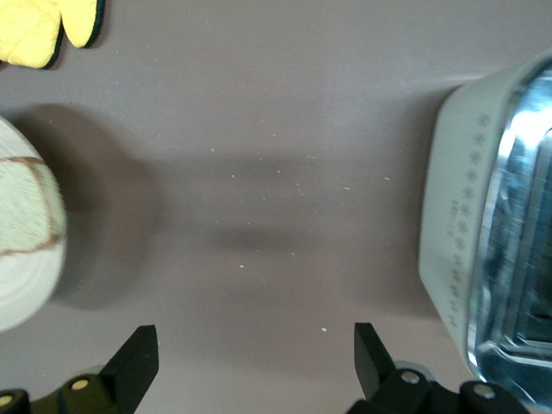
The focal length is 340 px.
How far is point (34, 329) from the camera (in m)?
0.549
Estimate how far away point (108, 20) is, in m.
0.414
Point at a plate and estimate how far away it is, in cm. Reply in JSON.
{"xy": [29, 275], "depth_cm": 39.6}
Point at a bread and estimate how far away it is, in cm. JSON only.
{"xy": [31, 204], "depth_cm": 37.4}
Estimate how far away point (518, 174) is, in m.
0.201
